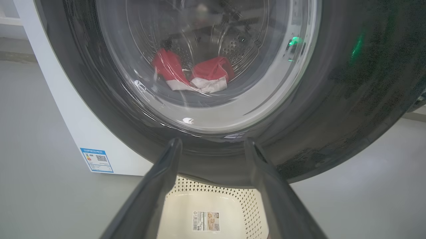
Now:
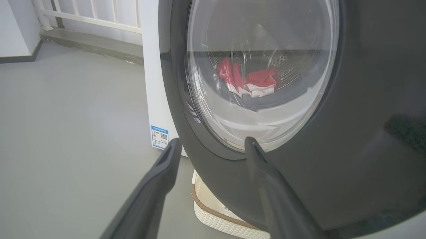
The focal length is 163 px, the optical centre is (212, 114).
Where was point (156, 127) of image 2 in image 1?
[88, 149]
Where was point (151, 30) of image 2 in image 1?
[36, 18]
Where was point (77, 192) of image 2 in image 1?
out of view
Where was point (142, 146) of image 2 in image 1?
[78, 173]
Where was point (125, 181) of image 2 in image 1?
[58, 226]
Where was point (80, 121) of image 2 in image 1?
out of view
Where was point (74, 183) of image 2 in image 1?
out of view
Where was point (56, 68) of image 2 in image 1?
out of view
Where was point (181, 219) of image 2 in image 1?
out of view
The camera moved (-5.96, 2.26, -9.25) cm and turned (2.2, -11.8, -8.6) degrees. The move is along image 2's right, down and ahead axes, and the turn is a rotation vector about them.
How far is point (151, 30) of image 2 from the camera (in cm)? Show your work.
Match in image 1: (36, 18)
Lens distortion: too large to triangulate
Depth ≈ 40.1 cm
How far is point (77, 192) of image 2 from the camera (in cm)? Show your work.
Match in image 1: out of view, so can't triangulate
Depth ≈ 51.0 cm
